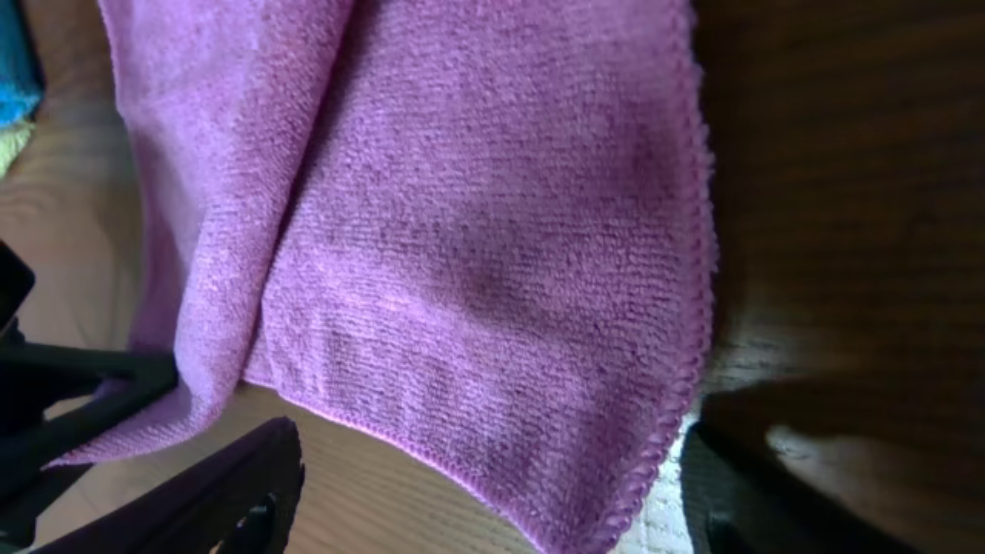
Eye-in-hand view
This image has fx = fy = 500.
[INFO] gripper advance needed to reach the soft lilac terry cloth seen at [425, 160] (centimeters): 4.6
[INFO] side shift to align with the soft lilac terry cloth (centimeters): left: 1.5
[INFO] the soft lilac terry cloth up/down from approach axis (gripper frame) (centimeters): up: 4.7
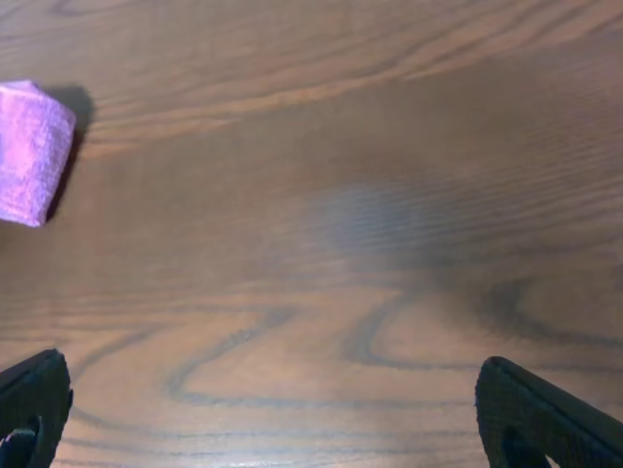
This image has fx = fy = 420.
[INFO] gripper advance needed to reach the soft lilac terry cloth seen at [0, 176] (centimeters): 31.1
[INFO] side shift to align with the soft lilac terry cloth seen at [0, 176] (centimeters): left: 25.8
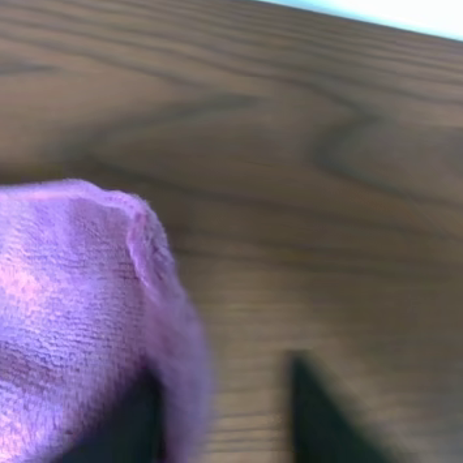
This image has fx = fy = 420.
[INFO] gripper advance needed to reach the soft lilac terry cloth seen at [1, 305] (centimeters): 8.0
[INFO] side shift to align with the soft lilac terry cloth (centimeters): left: 9.8
